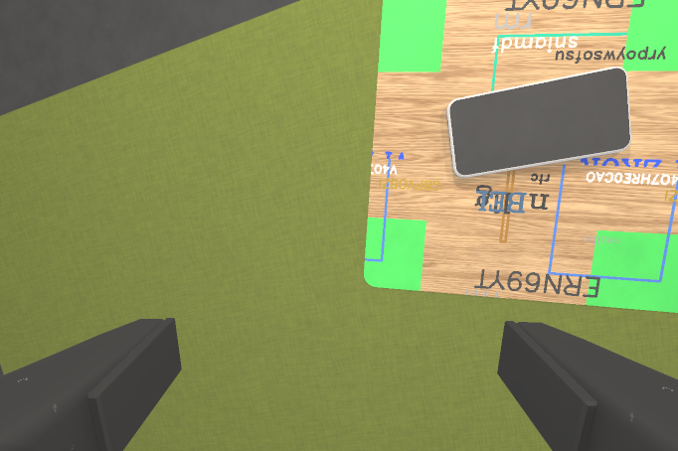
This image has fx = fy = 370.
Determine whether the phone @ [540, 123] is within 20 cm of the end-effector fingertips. no
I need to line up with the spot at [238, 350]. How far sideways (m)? 0.108 left
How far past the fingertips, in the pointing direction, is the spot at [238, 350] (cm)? 27.2
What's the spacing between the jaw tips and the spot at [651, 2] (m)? 0.411
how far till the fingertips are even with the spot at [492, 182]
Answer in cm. 26.7
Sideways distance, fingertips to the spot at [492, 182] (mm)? 142 right
